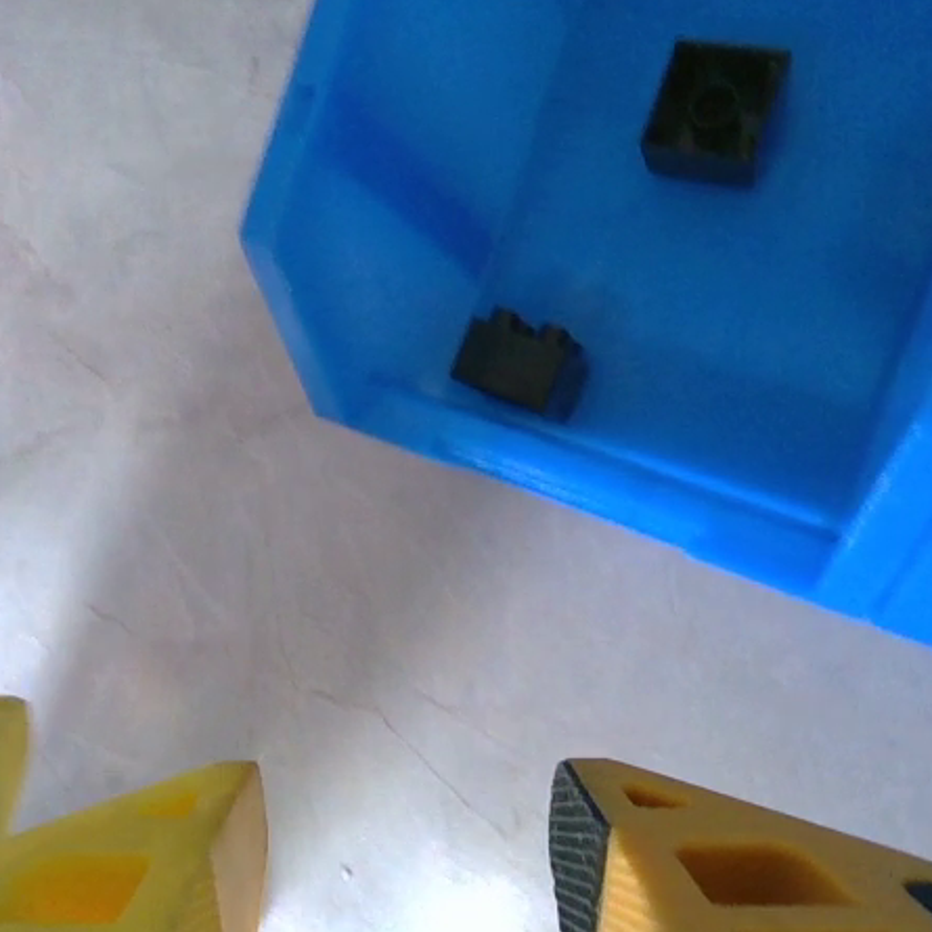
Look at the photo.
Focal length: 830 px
**To centre the blue bin at pixel (809, 375) in the photo, should the blue bin at pixel (809, 375) be slid left or right, as seen from the camera?**
left

**Would you disagree or agree that, from the camera's view, the small black cube at pixel (711, 116) is not on the gripper's right?**
disagree

